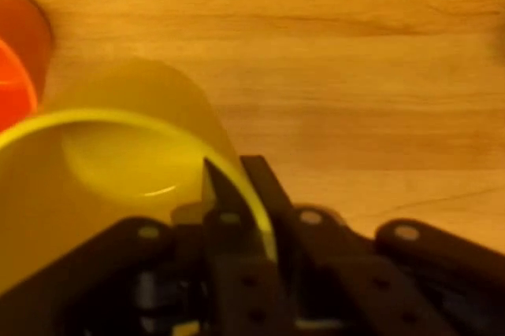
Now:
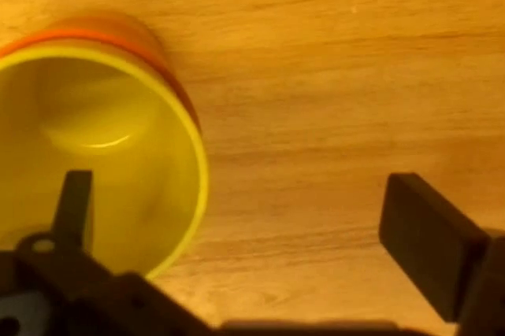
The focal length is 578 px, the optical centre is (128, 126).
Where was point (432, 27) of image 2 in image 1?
[289, 10]
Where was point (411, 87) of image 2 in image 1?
[272, 59]
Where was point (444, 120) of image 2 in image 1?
[299, 89]
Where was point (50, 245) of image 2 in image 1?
on the gripper
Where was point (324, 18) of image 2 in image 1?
out of view
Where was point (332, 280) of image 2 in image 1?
hidden
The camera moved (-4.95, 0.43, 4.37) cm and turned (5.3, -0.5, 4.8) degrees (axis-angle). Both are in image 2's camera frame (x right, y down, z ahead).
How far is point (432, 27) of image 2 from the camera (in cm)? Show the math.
Match in image 1: (289, 10)
Lens distortion: small
Corrected for the turn = (289, 10) rotated by (-5.3, 0.5, -4.8) degrees = (284, 51)
Shift in x = 284 - 432 = -148 px
Pixels from centre = 284 - 128 = 156 px
Depth = (focal length · move right - pixels from centre · move ahead) / shift = (578 · (-4.95) - 156 · 4.37) / (-148) = (-2861.1 - 681.72) / (-148) = -3542.82 / (-148) = 23.9 cm
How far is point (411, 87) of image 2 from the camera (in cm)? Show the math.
Match in image 1: (272, 59)
Lens distortion: small
Corrected for the turn = (272, 59) rotated by (-5.3, 0.5, -4.8) degrees = (272, 101)
Shift in x = 272 - 411 = -139 px
Pixels from centre = 272 - 128 = 144 px
Depth = (focal length · move right - pixels from centre · move ahead) / shift = (578 · (-4.95) - 144 · 4.37) / (-139) = (-2861.1 - 629.28) / (-139) = -3490.38 / (-139) = 25.1 cm
